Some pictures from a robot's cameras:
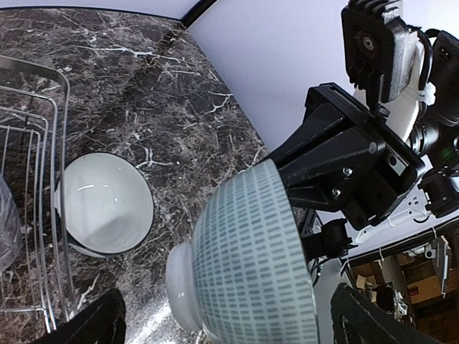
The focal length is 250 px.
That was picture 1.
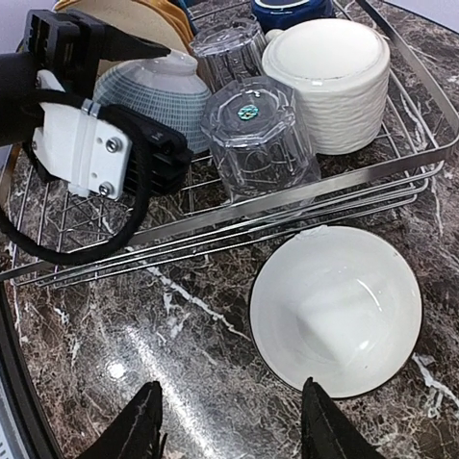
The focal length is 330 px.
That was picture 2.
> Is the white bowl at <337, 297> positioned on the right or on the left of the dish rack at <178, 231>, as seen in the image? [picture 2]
Right.
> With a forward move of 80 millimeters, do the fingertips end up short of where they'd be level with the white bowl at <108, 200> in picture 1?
Yes.
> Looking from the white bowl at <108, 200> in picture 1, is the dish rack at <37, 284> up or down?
Down.
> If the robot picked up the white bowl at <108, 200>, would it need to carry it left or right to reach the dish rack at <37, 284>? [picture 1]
Left.
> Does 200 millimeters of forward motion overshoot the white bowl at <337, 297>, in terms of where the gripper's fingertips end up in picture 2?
Yes.
